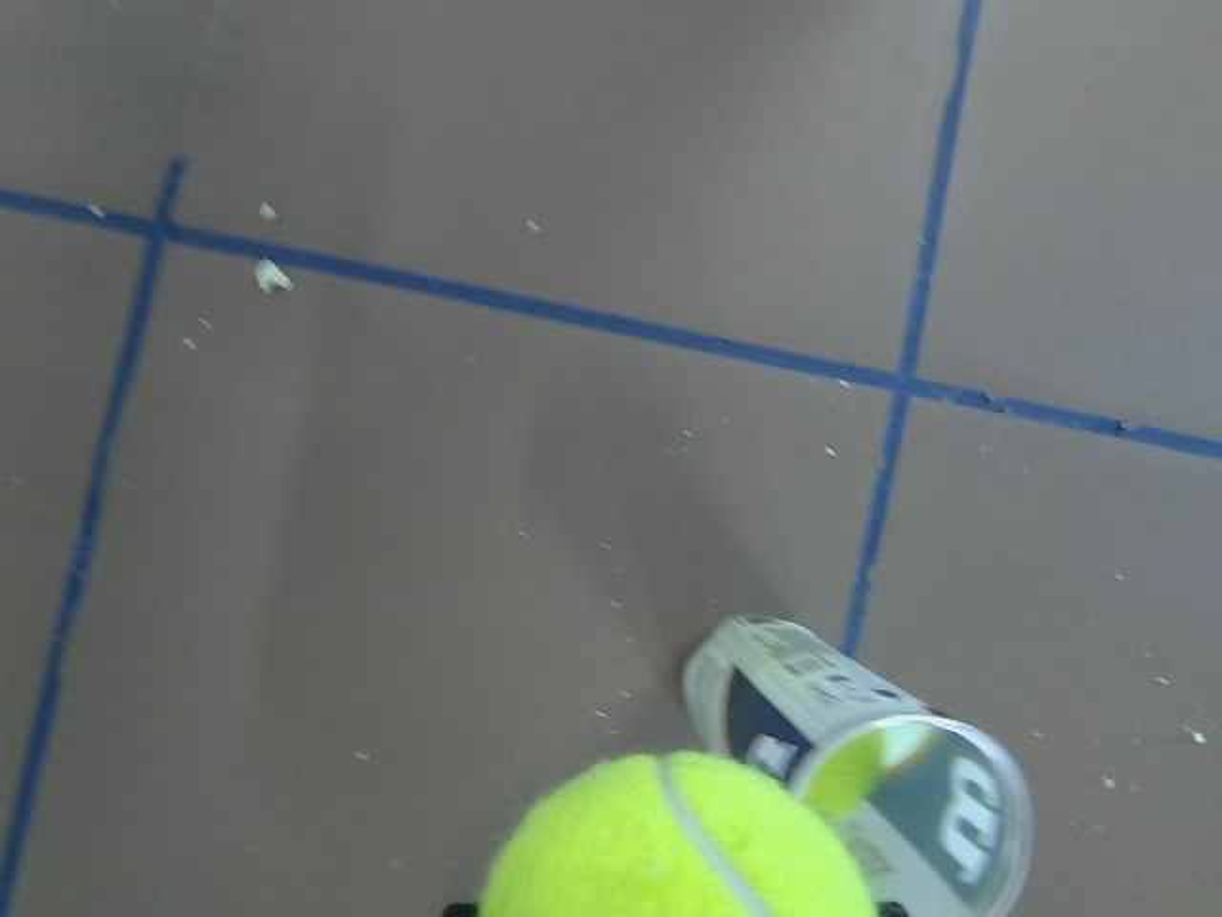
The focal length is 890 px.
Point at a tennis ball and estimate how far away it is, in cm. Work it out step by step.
Position in the image: (676, 835)
Edge pixels: (516, 834), (835, 834)
Size in the image = 835 − 516 = 319 px
Physical size ≈ 5.7 cm
Distance = focal length × physical size / size in the image = 890 × 5.7 / 319 = 15.9 cm
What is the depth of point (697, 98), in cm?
47.8
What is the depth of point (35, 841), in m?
0.45
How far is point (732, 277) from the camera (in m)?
0.48
